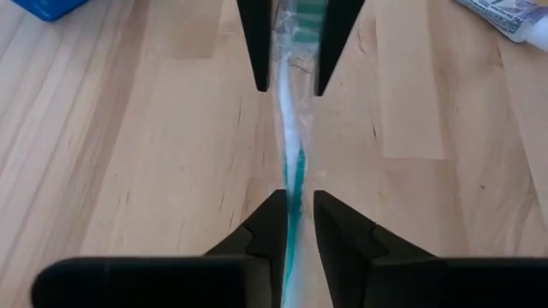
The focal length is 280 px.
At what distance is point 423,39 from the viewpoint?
0.224m

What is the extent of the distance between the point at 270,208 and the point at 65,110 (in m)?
0.235

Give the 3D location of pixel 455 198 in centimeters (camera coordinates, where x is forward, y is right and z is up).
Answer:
(17.7, 11.6, -2.7)

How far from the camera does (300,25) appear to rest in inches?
4.45

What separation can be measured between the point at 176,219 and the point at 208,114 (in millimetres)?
83

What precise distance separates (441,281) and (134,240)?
0.642ft

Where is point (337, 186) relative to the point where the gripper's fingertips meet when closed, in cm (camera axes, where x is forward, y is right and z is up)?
(7.8, 3.1, -0.2)

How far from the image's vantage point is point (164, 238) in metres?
0.185

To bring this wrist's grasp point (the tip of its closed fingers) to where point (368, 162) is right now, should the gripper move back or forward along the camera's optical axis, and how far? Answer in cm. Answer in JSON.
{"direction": "forward", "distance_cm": 8.2}

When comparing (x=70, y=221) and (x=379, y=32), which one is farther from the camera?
(x=379, y=32)

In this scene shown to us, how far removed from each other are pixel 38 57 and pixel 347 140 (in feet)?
0.960

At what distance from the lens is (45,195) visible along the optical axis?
20.5cm

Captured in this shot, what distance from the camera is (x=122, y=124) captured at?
22.2cm

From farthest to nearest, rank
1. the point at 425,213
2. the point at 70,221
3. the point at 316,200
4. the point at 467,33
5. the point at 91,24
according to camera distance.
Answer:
the point at 91,24 → the point at 467,33 → the point at 70,221 → the point at 425,213 → the point at 316,200

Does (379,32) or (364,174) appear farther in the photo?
(379,32)

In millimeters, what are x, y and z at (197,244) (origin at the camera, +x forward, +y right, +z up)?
(182, -52, -58)

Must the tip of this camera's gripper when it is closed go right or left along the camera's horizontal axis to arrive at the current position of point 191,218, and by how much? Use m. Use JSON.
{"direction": "left", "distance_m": 0.068}

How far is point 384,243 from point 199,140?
6.71 inches

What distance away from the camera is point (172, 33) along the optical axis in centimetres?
25.2

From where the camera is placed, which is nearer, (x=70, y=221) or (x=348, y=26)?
(x=348, y=26)

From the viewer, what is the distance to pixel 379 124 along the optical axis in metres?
0.201

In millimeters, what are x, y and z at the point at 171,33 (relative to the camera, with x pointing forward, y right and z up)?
(253, -96, 113)

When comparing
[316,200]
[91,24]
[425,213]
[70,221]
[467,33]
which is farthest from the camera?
[91,24]

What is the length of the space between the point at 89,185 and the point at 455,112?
27.4cm

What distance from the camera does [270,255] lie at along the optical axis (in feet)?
0.201

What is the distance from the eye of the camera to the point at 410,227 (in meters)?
0.173

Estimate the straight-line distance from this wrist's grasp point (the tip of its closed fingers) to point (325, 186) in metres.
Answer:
0.082
